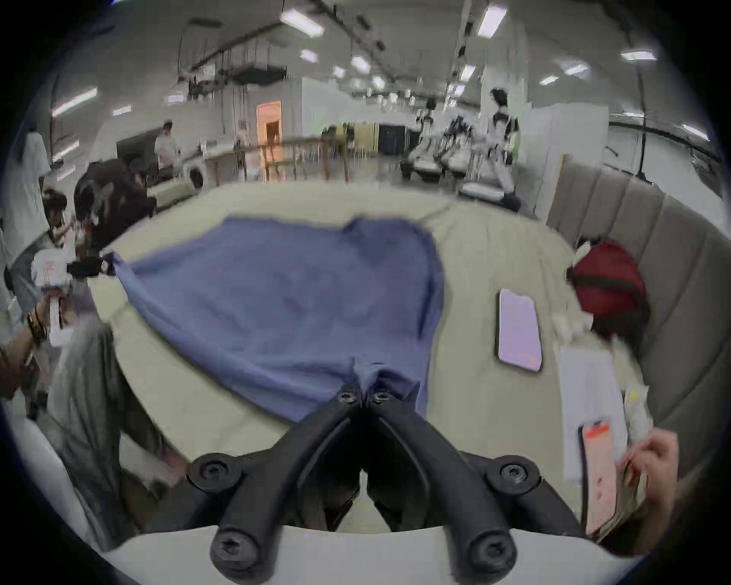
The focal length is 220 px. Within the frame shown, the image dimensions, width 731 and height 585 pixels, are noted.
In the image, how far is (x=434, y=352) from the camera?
254mm

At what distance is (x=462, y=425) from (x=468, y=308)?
0.187m

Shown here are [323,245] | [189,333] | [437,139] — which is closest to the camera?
[189,333]

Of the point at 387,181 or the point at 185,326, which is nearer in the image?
the point at 185,326

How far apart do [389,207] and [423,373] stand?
0.592m

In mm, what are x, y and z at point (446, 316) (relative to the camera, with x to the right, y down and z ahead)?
(119, 35, 303)

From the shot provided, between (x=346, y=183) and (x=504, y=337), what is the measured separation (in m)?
1.012

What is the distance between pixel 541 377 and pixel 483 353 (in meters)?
0.096

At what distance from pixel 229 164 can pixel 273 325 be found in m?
3.127

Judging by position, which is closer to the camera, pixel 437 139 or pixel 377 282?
pixel 377 282

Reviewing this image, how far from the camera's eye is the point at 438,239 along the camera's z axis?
1.656ft

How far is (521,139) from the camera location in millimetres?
2130

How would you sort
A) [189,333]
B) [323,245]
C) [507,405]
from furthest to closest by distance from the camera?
[323,245]
[189,333]
[507,405]

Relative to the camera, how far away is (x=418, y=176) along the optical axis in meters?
3.253

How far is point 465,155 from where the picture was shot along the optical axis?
367.6cm

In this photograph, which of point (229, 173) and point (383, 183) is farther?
point (383, 183)

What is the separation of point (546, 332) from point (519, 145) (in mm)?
3543

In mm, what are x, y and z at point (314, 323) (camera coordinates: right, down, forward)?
(-67, 40, 273)

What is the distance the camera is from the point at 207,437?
149 millimetres

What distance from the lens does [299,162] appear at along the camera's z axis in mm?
2818

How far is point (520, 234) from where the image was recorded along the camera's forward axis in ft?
1.936

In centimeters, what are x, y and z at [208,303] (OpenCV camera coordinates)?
(-24.5, 1.6, 27.9)

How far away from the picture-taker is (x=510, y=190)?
1.833 metres
